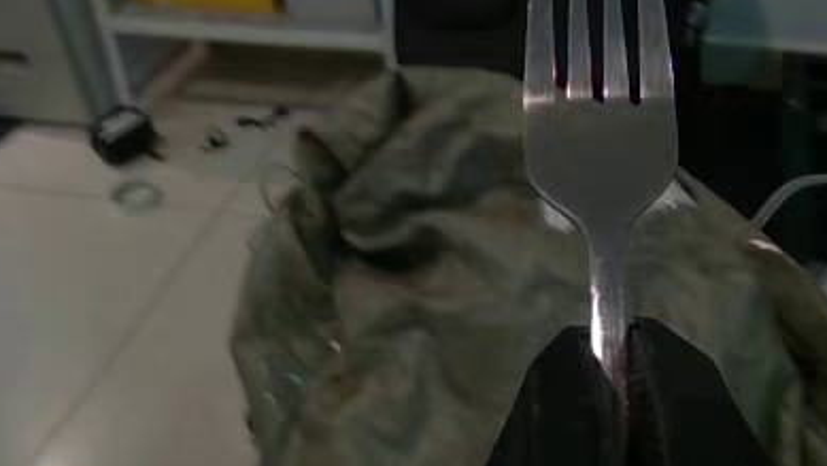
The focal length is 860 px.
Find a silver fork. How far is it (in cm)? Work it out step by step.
Position in the image: (602, 154)
Endpoints: (525, 148), (676, 142)
Span in the image = √((676 − 525)² + (148 − 142)²) = 151 px
Real span ≈ 2.2 cm
Distance = focal length × real span ÷ span in the image = 860 × 2.2 ÷ 151 = 12.5 cm
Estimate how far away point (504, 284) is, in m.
0.580
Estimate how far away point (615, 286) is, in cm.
11.2
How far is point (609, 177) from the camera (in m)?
0.122
